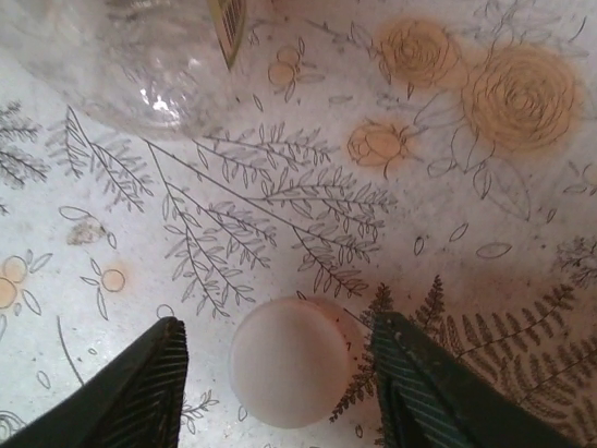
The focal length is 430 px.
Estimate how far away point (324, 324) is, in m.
0.145
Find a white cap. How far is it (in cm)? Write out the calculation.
Position in the image: (290, 361)
Opposite edges: (257, 417), (327, 299)
Apparent size = √((327 - 257)² + (417 - 299)²) = 137 px
True size ≈ 4.6 cm
Distance = focal length · true size / apparent size = 430 · 4.6 / 137 = 14.4 cm
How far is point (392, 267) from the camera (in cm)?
14.9
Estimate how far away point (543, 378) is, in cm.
14.2
